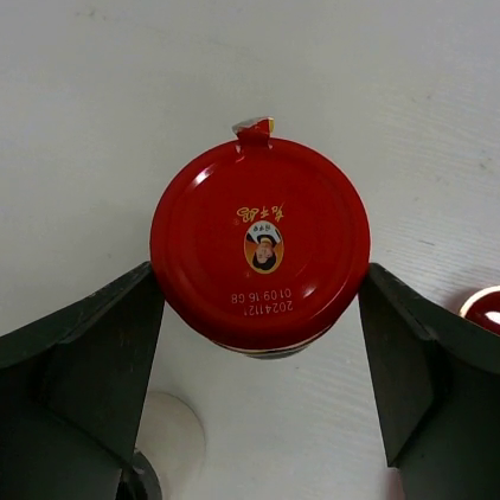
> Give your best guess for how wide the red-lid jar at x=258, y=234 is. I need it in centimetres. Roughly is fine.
about 6 cm
